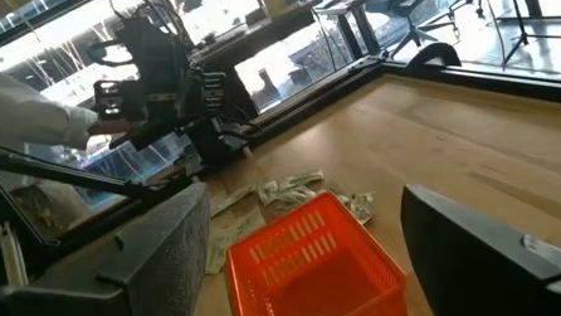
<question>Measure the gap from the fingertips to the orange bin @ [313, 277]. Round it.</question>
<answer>About 11 inches.</answer>
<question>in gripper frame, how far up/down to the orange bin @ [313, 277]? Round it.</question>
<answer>Down 8 inches.</answer>
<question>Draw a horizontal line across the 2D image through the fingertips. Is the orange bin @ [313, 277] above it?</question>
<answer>No.</answer>
